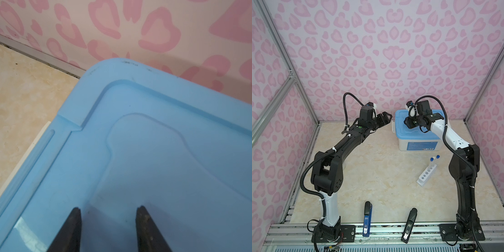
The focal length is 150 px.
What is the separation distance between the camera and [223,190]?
0.103m

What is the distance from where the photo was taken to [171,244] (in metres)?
0.092

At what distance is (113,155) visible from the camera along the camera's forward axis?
0.355 feet

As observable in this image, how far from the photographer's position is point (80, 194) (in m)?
0.099

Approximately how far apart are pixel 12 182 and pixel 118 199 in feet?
0.246

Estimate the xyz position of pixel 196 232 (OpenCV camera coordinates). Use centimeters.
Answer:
(4.1, 5.9, 9.4)

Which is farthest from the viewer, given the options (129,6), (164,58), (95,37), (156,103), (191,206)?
(95,37)

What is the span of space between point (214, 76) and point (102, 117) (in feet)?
0.687

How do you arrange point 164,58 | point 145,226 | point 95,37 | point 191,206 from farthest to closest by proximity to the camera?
point 95,37, point 164,58, point 191,206, point 145,226

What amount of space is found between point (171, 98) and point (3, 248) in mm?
147

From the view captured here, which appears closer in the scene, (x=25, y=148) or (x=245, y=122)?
(x=245, y=122)

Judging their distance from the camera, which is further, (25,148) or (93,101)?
(25,148)

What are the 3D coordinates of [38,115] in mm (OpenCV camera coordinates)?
(-188, -20, 305)

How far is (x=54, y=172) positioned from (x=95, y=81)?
7.3 centimetres

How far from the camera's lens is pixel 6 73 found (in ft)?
1.118

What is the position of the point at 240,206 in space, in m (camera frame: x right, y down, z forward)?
(0.069, 0.046, 0.101)

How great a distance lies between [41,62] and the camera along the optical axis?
357 millimetres

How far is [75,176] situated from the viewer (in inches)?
4.04

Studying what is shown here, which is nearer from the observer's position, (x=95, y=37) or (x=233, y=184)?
(x=233, y=184)

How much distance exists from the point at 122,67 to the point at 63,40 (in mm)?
272

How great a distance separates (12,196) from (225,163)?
0.475 feet

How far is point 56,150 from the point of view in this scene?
0.107 m

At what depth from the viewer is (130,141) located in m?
0.112
